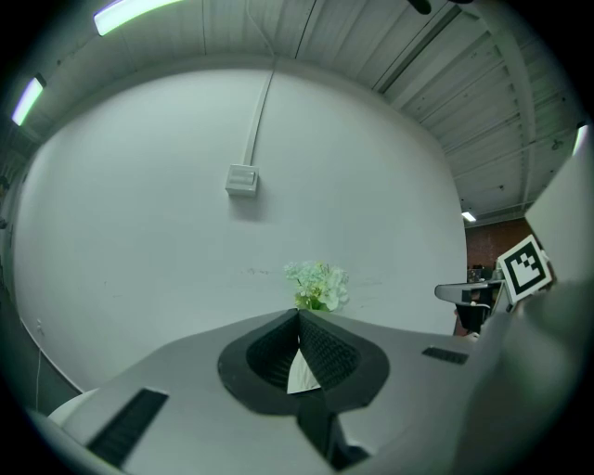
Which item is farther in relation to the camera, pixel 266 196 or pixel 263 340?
pixel 266 196

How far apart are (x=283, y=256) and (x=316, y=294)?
201mm

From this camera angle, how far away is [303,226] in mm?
449

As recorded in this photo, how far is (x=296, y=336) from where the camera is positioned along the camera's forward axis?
0.100m

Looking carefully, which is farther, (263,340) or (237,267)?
(237,267)

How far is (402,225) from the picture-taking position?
0.576 m

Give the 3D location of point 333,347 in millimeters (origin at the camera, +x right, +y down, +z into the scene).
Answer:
(21, 62, 67)

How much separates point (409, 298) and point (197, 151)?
3.577ft

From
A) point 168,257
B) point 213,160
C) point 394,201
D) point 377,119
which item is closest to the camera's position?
point 168,257

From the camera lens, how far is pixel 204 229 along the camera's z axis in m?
0.372

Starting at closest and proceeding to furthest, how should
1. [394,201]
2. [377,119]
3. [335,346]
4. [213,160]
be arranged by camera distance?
[335,346]
[213,160]
[394,201]
[377,119]

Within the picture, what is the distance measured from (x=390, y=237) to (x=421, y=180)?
593 millimetres

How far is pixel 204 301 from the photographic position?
34.4 centimetres

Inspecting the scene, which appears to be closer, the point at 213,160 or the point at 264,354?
the point at 264,354

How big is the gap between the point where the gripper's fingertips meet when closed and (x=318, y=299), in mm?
145

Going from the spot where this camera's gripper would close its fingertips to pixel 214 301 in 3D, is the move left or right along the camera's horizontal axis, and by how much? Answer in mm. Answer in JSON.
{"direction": "left", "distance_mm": 245}

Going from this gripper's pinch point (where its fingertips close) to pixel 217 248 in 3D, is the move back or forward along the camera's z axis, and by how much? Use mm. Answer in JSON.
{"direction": "forward", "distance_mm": 266}

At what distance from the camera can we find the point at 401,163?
2.166 ft

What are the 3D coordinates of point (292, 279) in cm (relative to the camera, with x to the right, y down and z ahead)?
(-0.8, 8.2, 27.5)

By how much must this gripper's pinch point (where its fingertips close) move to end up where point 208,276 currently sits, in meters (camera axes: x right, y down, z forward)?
(-0.263, 0.053, 0.248)

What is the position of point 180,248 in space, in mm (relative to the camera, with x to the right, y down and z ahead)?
(-346, 27, 346)

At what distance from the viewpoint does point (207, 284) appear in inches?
13.94

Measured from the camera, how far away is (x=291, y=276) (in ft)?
0.904

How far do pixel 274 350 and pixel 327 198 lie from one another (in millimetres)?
480

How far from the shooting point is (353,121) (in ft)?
1.994

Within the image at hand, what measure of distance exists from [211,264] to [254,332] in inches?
14.51

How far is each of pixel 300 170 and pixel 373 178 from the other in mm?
353
